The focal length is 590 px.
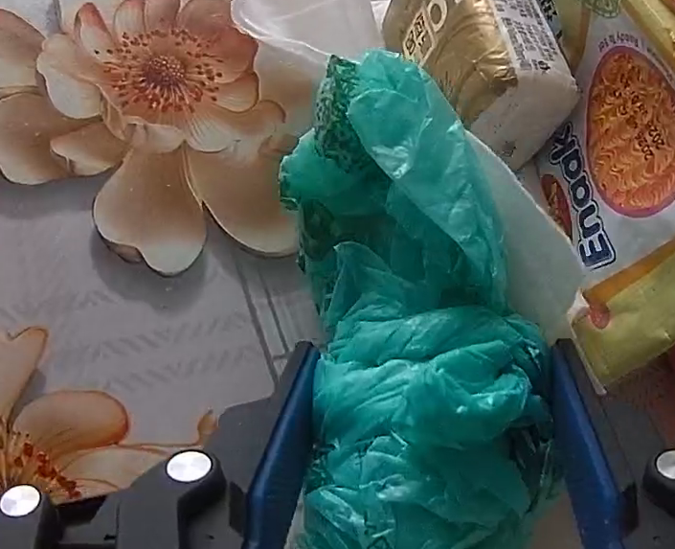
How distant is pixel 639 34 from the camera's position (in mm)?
110

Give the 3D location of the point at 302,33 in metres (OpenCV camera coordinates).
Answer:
(-0.013, -0.076, 0.176)

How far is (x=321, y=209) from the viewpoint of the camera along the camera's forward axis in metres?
0.124

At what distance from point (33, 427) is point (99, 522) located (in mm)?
49

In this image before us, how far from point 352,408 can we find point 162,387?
5.1 cm

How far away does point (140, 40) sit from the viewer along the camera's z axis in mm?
161

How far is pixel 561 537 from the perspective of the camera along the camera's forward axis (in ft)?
0.475

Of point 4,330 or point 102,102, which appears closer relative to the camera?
point 4,330

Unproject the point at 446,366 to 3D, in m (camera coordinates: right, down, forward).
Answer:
(0.018, 0.016, 0.098)

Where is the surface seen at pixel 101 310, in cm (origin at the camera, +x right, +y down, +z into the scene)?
(-5.6, 0.9, 13.0)

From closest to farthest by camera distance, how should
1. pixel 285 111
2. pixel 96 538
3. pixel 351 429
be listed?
pixel 96 538 → pixel 351 429 → pixel 285 111

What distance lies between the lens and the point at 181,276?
14.1 cm

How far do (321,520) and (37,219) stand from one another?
0.096 meters

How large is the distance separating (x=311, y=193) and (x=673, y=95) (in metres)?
0.081

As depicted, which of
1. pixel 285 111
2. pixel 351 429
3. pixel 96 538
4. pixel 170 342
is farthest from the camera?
pixel 285 111

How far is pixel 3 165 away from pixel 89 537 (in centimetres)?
10.0

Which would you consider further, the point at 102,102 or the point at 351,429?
the point at 102,102

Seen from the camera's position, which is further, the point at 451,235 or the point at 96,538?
the point at 451,235

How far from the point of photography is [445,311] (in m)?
0.108

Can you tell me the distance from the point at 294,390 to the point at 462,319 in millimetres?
33

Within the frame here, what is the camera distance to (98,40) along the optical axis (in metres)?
0.156

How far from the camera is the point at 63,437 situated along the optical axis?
0.116 m

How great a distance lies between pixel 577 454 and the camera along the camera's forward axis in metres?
0.086
